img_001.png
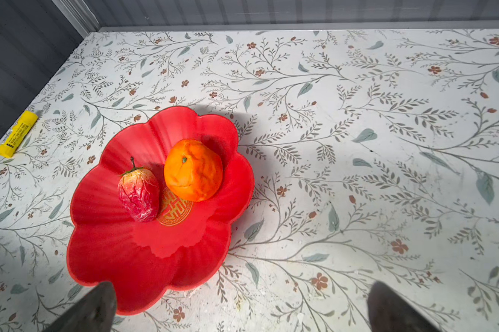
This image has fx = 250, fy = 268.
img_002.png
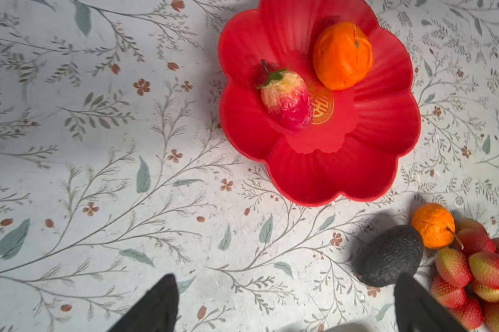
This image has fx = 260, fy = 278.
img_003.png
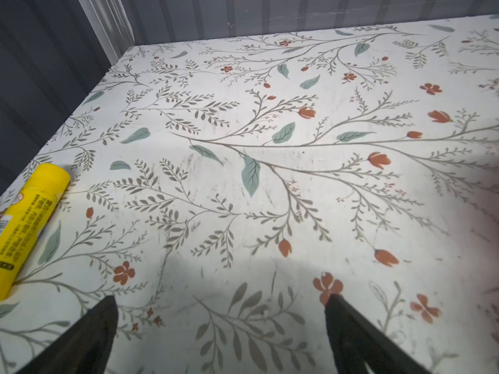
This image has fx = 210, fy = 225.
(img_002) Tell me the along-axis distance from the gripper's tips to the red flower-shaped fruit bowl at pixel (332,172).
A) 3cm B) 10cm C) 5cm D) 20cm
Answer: D
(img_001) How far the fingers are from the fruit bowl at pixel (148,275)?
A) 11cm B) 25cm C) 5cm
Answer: B
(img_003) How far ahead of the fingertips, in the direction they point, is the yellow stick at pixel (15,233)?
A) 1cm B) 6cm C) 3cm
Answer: B
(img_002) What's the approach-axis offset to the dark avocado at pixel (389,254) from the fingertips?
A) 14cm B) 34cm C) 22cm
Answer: A
